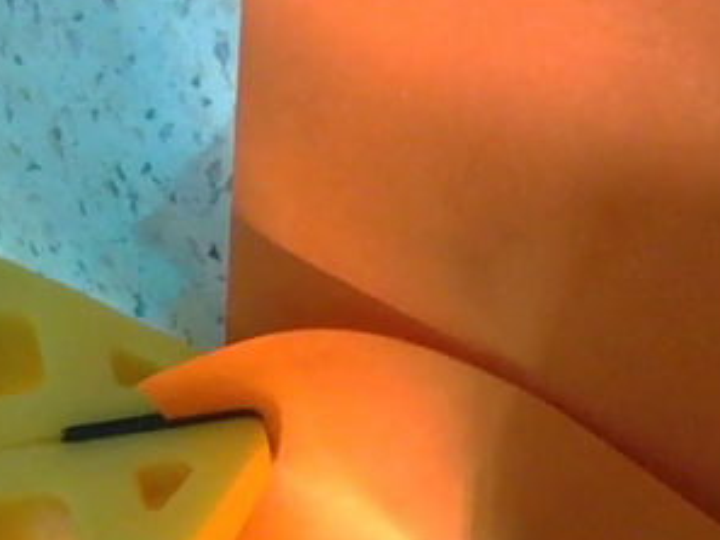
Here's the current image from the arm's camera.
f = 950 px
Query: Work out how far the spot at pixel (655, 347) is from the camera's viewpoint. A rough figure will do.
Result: Approximately 72 mm.
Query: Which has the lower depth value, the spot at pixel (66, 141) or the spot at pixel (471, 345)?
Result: It's the spot at pixel (471, 345).
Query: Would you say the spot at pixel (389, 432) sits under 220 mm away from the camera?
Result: Yes.
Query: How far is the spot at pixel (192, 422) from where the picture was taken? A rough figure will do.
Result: It's roughly 103 mm from the lens.
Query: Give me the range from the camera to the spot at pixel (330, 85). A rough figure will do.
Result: I'd say 90 mm.
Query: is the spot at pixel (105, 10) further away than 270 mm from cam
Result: No.
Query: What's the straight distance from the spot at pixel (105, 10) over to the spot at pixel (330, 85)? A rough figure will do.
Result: Just about 40 mm.
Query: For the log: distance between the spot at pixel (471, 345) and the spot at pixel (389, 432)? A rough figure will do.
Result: Around 16 mm.
